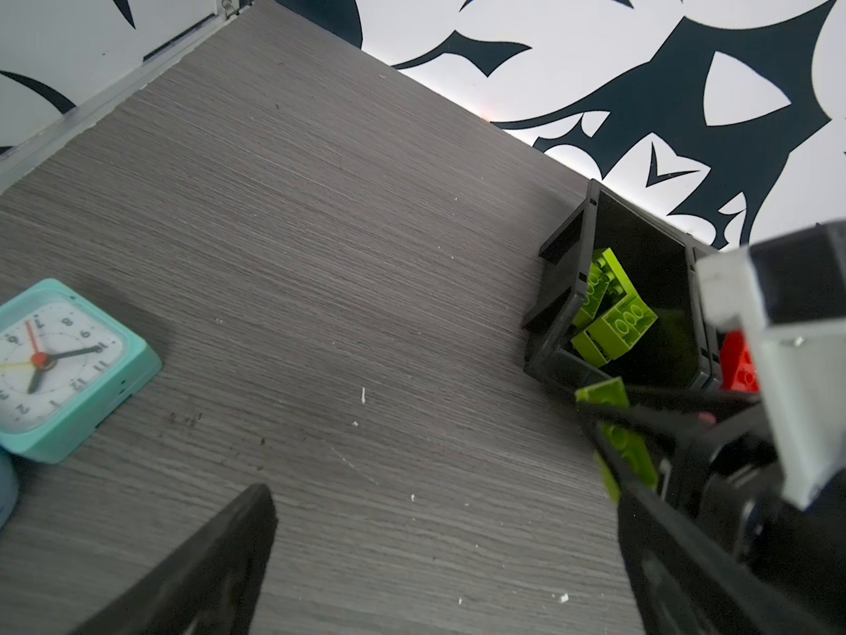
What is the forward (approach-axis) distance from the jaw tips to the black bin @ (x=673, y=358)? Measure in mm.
~171 millimeters.
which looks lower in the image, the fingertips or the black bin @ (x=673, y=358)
The fingertips.
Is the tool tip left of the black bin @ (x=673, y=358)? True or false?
True.
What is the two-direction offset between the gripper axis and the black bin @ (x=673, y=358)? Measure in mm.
187 millimeters right, 76 millimeters down.
